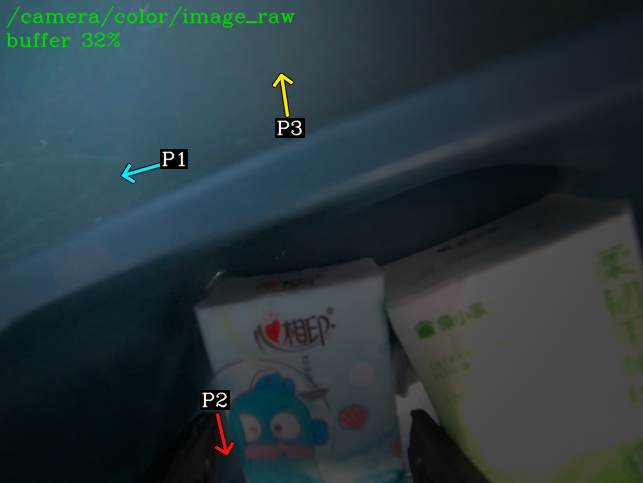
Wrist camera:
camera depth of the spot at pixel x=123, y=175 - 0.10 metres
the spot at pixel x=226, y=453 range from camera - 0.11 metres
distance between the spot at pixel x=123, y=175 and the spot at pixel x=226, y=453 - 0.11 metres
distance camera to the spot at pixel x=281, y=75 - 0.09 metres
